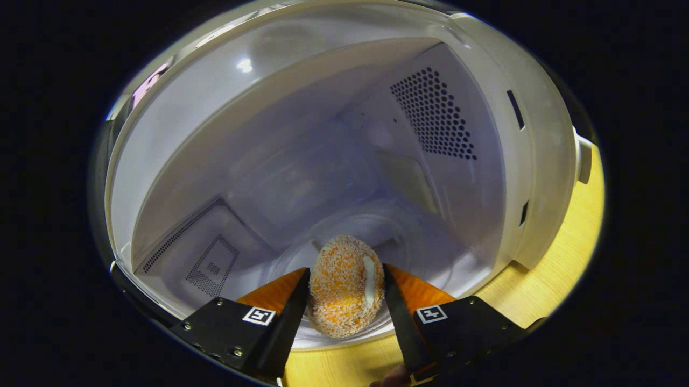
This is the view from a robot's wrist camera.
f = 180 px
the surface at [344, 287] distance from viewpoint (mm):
92
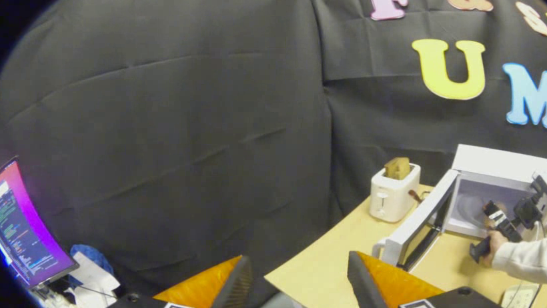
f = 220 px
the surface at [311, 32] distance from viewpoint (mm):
1061
